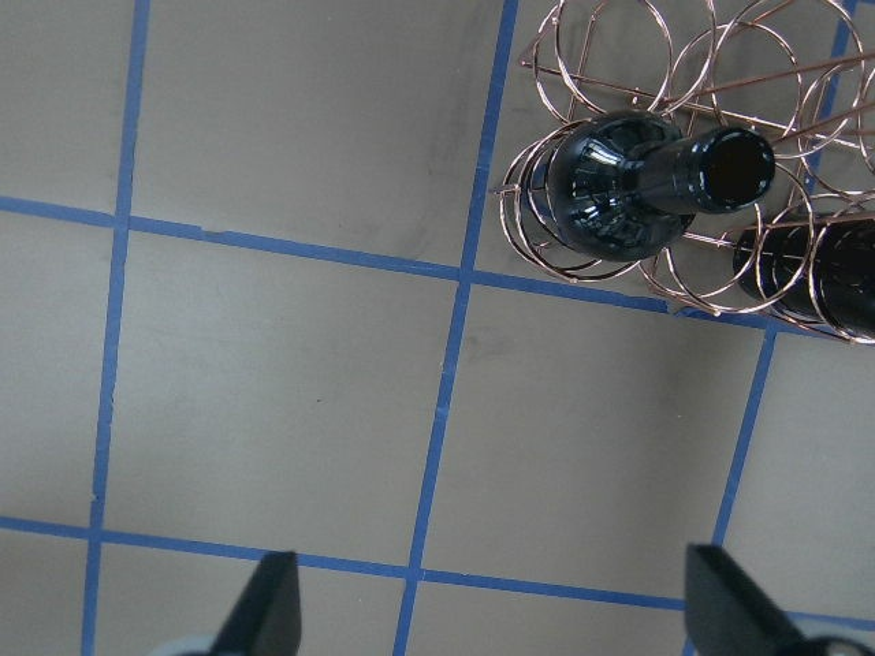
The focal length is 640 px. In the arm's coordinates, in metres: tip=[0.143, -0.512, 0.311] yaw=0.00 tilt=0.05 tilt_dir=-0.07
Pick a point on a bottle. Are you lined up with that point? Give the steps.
Bottle: at (624, 183)
Where the gripper would land: (435, 358)
Error right in the image ≈ 0.078 m
Error up in the image ≈ 0.106 m
Image right, in the arm's axes = (cos(yaw), sin(yaw)) = (cos(0.00), sin(0.00)) = (1.000, 0.000)
Image up, in the arm's axes = (-sin(yaw), cos(yaw)) = (0.000, 1.000)
Move = error right × image right + error up × image up = 0.078 × (1.000, 0.000) + 0.106 × (0.000, 1.000) = (0.078, 0.106) m
New position = tip + move = (0.143, -0.512) + (0.078, 0.106) = (0.221, -0.406) m
Length of the move = √(0.078² + 0.106²) = 0.132 m
Lined up (within 0.02 m)? 0.132 ≥ 0.02, so no
